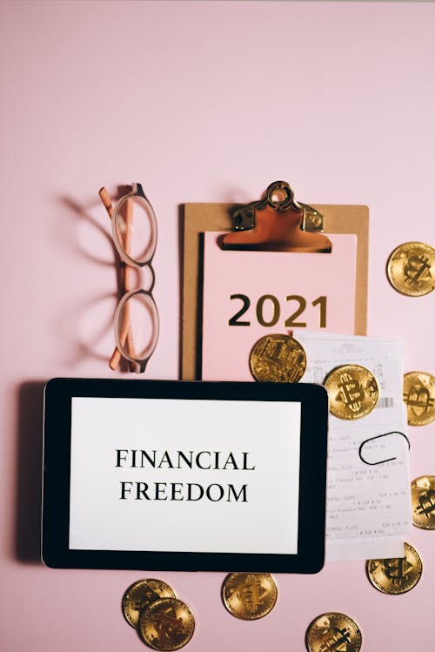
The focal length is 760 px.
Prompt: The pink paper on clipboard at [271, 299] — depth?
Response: approximately 550 mm

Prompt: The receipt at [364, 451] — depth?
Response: approximately 556 mm

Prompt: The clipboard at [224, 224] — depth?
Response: approximately 551 mm

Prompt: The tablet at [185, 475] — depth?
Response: approximately 545 mm

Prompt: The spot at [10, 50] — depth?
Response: approximately 551 mm

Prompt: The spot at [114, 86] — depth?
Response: approximately 550 mm

